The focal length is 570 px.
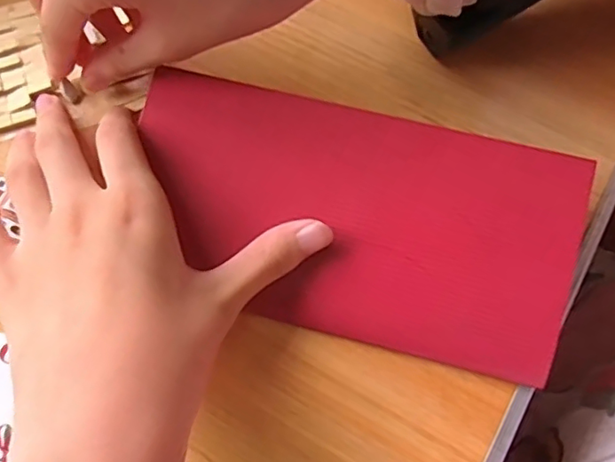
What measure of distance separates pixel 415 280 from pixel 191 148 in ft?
0.32

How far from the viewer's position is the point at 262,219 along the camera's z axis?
212mm

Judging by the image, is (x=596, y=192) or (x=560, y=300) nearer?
(x=560, y=300)

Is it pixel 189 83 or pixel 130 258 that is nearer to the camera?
pixel 130 258

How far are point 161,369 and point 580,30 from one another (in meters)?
0.23

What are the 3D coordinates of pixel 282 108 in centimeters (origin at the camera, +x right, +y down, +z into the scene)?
(-1.0, -4.7, 21.9)

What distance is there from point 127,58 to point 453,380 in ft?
0.57

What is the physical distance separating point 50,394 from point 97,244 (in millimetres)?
48

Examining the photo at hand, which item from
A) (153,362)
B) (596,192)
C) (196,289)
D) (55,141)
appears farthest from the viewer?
(596,192)

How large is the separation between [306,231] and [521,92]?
0.12 m

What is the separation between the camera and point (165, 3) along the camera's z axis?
18.6 centimetres

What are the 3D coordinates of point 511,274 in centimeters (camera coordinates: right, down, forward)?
(7.3, 1.6, 21.0)

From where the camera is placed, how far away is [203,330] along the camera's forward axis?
0.17 meters

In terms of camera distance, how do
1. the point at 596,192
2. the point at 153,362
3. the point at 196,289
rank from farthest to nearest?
1. the point at 596,192
2. the point at 196,289
3. the point at 153,362

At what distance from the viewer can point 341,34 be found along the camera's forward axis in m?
0.26

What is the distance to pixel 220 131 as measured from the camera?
218mm

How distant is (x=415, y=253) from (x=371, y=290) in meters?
0.02

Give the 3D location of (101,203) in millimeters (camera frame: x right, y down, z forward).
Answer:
(-67, -9, 182)

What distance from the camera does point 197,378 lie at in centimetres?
16.1

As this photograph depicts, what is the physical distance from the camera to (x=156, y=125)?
223mm

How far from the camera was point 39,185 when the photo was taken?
196mm

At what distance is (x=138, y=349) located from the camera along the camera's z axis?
5.97 inches

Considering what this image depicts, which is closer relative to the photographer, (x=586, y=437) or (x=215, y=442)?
(x=215, y=442)
